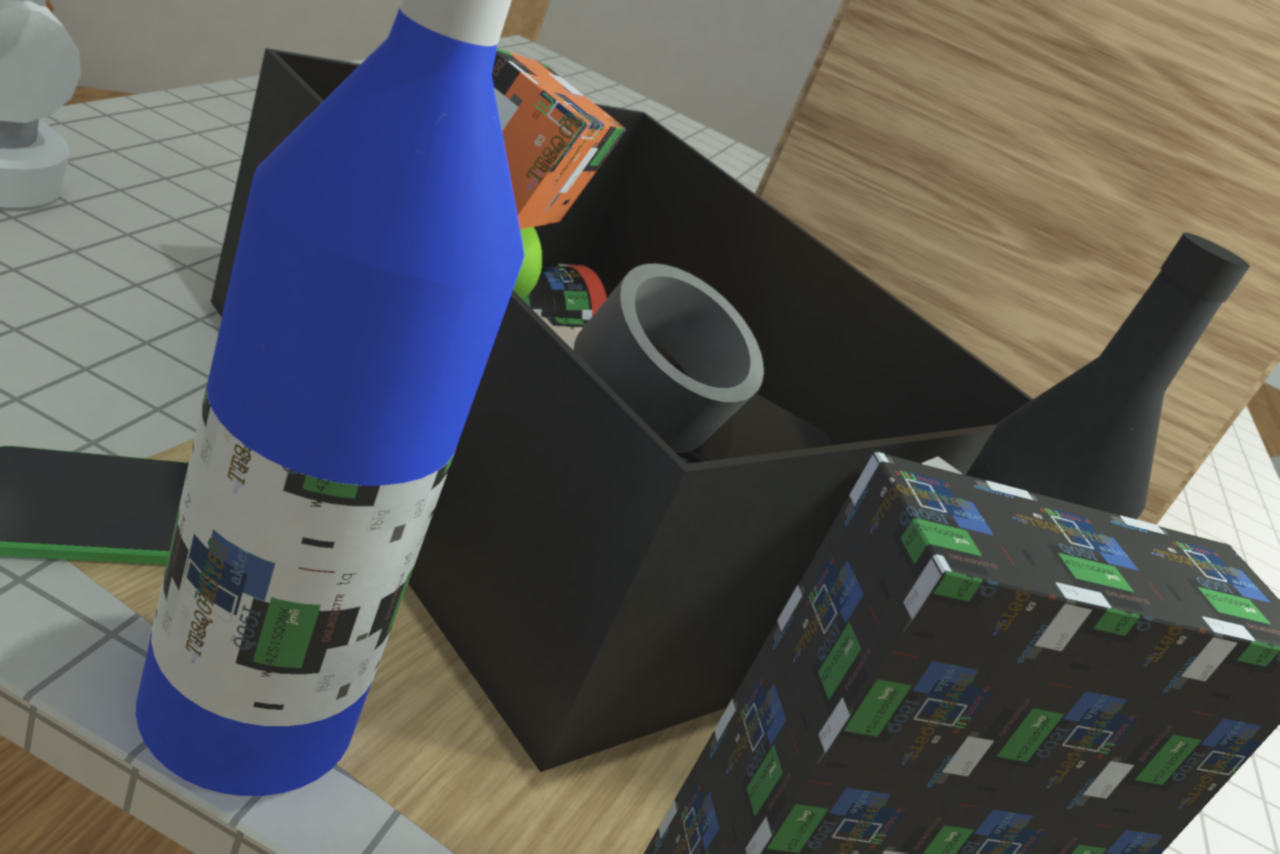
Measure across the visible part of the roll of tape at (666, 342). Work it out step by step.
Actual size ~ 8.9 cm
Opposite edges: (614, 290), (735, 411)
Size in pixels = sqrt((735 - 614)**2 + (411 - 290)**2) = 171 px
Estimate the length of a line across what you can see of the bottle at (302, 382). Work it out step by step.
Actual size ~ 8.3 cm
Opposite edges: (212, 362), (465, 419)
Size in pixels = sqrt((465 - 212)**2 + (419 - 362)**2) = 259 px
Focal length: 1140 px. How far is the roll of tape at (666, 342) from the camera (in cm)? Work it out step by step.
Depth = focal length * actual size / size in pixels = 1140 * 8.9 / 171 = 59.3 cm
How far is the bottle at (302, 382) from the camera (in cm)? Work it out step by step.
Depth = focal length * actual size / size in pixels = 1140 * 8.3 / 259 = 36.5 cm
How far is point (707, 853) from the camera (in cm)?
42.5
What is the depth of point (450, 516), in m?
0.545
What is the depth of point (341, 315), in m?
0.337
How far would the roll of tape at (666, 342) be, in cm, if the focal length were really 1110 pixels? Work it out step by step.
Depth = focal length * actual size / size in pixels = 1110 * 8.9 / 171 = 57.8 cm
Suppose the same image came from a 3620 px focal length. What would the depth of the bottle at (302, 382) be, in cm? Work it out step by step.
Depth = focal length * actual size / size in pixels = 3620 * 8.3 / 259 = 116.0 cm
